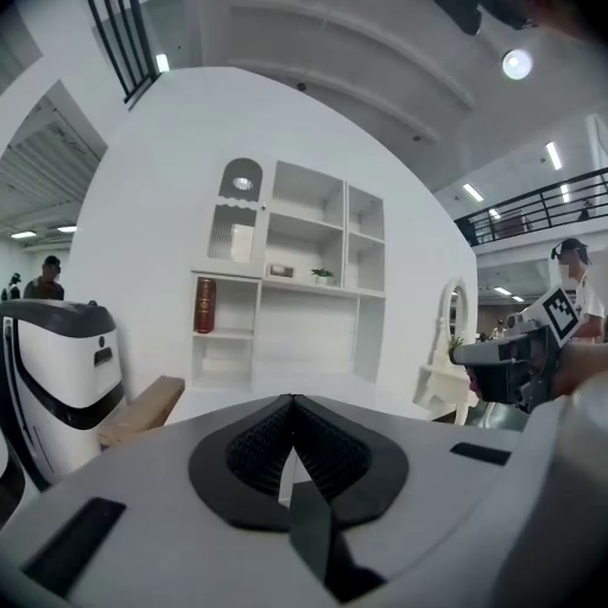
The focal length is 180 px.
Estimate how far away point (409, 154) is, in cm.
295.3
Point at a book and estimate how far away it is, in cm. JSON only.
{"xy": [204, 305], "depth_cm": 68.5}
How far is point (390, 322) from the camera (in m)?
1.222
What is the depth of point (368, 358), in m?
1.031
